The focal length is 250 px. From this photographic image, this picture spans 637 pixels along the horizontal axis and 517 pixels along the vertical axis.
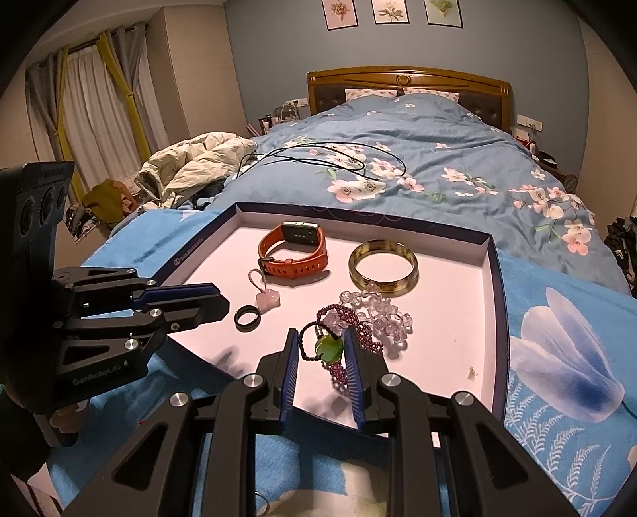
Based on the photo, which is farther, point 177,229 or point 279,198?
point 279,198

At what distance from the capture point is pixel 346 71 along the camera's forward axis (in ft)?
5.158

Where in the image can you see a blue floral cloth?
(565,358)

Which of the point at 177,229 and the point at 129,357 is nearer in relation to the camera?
the point at 129,357

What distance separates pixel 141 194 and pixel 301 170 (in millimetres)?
673

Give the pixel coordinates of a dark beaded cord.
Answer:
(329, 348)

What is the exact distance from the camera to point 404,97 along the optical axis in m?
1.367

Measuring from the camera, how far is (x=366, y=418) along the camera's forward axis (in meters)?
0.066

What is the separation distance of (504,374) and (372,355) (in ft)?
0.284

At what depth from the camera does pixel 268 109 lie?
2203 millimetres

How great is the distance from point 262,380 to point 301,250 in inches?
7.08

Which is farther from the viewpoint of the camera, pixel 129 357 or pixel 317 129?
pixel 317 129

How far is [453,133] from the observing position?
861 mm

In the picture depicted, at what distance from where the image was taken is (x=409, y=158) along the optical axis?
0.728 metres

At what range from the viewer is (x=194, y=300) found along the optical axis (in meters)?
0.131

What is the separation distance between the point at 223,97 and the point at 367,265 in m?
2.854

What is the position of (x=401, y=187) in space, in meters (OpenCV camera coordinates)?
(0.197, -0.213, 0.544)

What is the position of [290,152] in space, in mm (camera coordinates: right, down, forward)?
(-81, -345, 620)

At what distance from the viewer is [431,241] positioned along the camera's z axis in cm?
21.2
